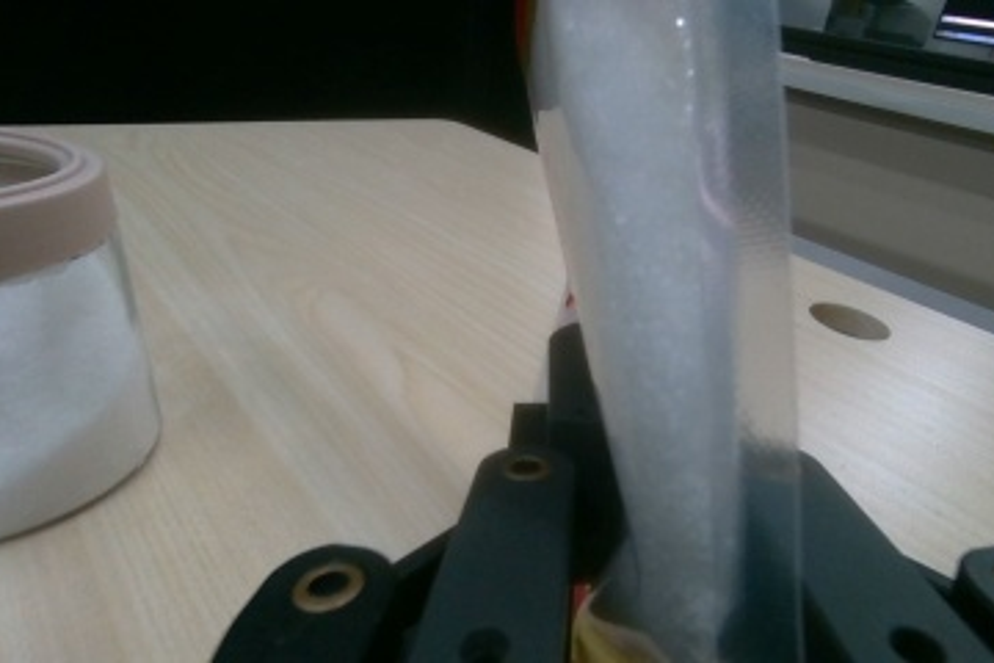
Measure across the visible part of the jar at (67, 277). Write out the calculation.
Actual size ≈ 10.4 cm
Edge pixels: (67, 145), (67, 512)
Apparent size = 512 - 145 = 367 px
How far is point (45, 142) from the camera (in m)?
0.173
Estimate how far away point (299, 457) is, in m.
0.207
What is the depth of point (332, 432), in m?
0.221
